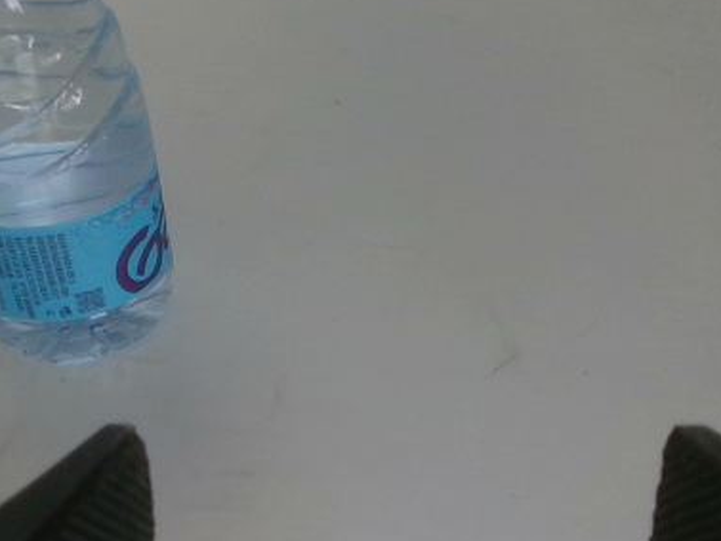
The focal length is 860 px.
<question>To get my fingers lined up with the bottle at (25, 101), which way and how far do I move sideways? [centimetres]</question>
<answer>Left by 9.4 centimetres.</answer>
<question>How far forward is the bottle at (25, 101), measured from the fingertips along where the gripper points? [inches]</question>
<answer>About 4.8 inches.</answer>
